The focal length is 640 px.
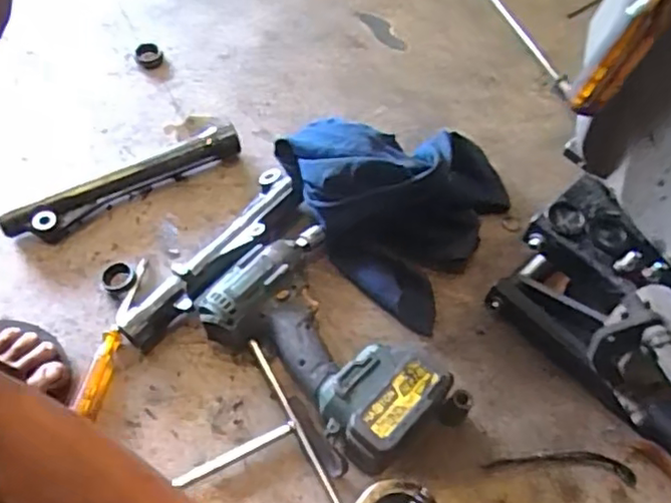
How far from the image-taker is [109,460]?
0.377 metres

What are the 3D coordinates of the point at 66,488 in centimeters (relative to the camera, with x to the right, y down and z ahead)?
(-15.7, 13.9, 36.5)

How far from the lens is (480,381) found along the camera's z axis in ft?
2.200

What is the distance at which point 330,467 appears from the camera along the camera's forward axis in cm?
60.9

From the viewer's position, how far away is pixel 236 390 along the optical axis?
25.57 inches

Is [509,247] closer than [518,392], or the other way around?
[518,392]

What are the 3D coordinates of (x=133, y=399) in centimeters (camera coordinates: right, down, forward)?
(-20.7, 15.2, 64.2)

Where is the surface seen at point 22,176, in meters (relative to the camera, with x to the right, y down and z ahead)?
(-0.401, -0.096, 0.795)

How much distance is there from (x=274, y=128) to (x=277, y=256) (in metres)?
0.251

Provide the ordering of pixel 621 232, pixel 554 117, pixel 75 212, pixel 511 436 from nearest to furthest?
pixel 621 232 → pixel 511 436 → pixel 75 212 → pixel 554 117

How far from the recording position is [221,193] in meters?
0.777

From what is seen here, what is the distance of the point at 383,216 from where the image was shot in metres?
0.692

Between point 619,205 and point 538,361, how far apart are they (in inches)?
8.29

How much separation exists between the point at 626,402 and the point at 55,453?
1.337 feet

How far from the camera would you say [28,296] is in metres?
0.691

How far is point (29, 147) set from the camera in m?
0.809

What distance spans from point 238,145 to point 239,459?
378 mm

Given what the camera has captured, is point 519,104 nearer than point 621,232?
No

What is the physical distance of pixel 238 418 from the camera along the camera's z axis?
0.633m

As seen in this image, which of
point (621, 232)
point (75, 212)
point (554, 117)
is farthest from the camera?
point (554, 117)

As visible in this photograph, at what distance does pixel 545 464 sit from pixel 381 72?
532 mm

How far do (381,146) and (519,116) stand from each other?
276 mm
